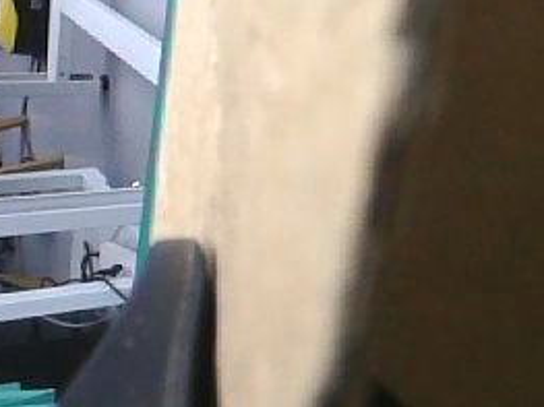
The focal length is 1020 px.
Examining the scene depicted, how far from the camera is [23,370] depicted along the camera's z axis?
2.31m

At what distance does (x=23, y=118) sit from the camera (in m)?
3.71

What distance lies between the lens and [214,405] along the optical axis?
0.305ft

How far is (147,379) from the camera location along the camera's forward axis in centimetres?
8.8

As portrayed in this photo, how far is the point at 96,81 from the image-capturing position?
312.3 cm

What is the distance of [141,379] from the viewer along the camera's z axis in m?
0.09

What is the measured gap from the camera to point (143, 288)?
0.10 m

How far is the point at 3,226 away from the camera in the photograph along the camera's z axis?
2201 mm
